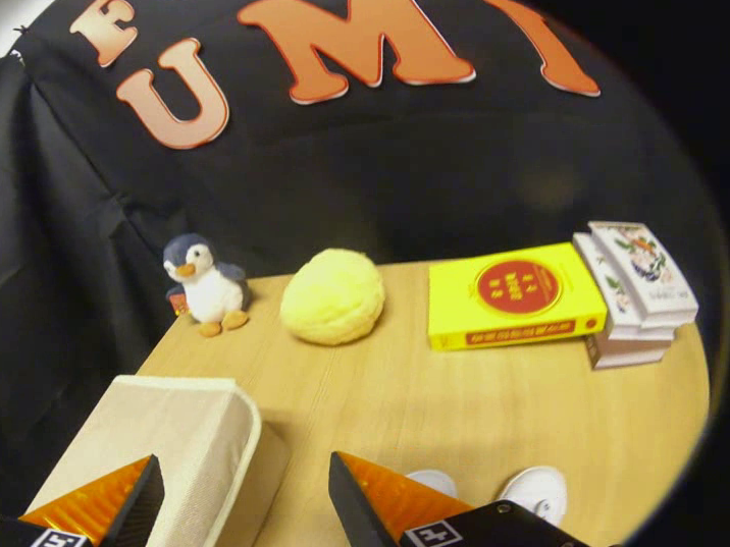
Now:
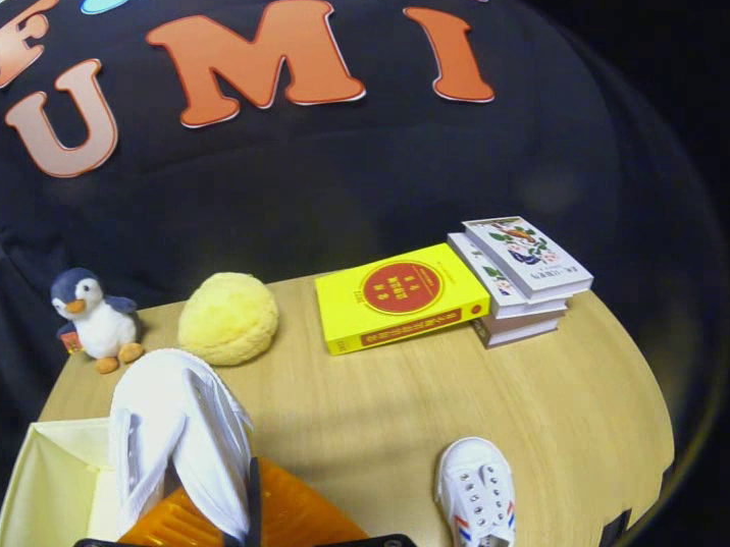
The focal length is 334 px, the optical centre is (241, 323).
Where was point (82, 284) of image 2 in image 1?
[193, 249]
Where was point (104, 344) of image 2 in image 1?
[210, 309]
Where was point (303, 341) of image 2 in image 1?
[407, 331]
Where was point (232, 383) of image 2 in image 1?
[326, 365]
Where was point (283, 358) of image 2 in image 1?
[383, 345]
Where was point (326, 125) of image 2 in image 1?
[439, 106]
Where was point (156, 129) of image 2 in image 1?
[266, 105]
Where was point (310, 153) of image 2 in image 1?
[426, 133]
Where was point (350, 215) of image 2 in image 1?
[469, 202]
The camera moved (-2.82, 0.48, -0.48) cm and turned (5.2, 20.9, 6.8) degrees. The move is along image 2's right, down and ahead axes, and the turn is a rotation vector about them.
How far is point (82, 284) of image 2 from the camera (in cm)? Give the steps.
Same point in image 1: (193, 249)
Lens distortion: too large to triangulate
Depth ~ 53.8 cm
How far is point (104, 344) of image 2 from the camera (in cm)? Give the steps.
Same point in image 1: (210, 309)
Lens distortion: too large to triangulate
Depth ~ 59.0 cm
